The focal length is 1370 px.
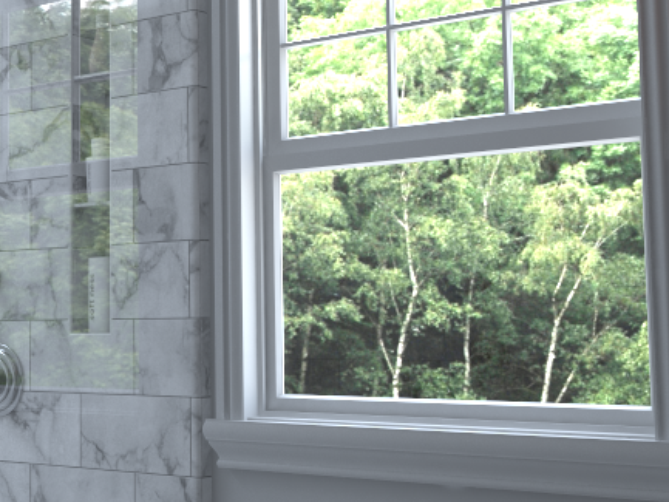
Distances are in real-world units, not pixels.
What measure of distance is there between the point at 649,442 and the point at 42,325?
3643mm

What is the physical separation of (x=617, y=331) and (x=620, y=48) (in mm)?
3100

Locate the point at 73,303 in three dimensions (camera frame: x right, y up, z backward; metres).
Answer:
(-1.08, -0.22, -5.62)

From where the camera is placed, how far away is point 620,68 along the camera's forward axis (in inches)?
593

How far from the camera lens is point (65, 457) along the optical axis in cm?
526

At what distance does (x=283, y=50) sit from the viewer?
113 inches

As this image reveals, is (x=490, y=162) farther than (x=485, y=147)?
Yes

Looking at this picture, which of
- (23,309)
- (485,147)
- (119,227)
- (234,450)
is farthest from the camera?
(119,227)

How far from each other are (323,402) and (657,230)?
2.53 feet

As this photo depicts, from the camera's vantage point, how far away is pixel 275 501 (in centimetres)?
274

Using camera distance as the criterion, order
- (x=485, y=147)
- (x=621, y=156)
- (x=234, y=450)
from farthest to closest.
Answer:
(x=621, y=156), (x=234, y=450), (x=485, y=147)

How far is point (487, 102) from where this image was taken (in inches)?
605

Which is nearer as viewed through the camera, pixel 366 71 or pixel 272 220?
pixel 272 220

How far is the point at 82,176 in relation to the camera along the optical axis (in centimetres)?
599

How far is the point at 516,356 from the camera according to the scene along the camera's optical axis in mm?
14628

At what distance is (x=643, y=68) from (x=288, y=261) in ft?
43.0

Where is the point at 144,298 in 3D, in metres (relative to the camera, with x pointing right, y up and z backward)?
(-0.81, -0.20, -5.78)

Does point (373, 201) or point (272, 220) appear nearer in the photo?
point (272, 220)

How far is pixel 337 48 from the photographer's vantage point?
1590cm

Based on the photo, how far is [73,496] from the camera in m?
5.20

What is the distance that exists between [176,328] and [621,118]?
11.9ft

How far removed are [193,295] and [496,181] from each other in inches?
490

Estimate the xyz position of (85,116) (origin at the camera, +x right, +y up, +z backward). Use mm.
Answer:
(-1133, 612, -6160)
